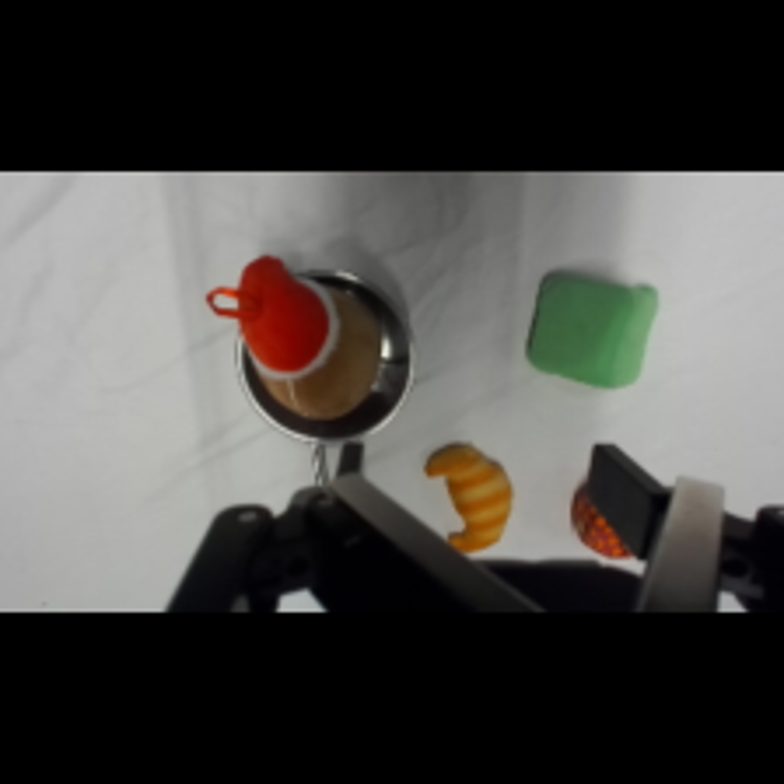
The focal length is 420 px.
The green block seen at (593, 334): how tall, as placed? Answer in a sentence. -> I'd say 4.7 cm.
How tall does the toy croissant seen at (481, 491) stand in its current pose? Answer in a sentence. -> I'd say 2.2 cm.
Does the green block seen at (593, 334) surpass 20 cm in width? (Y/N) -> N
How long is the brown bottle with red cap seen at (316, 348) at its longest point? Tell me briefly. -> About 11.7 cm, I think.
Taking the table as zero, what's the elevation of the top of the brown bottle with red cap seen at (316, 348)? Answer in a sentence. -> Its top is 11.0 cm up.
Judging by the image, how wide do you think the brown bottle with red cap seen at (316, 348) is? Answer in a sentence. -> That'd be about 7.8 cm.
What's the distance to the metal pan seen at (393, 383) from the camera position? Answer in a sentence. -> It's about 34.4 cm away.
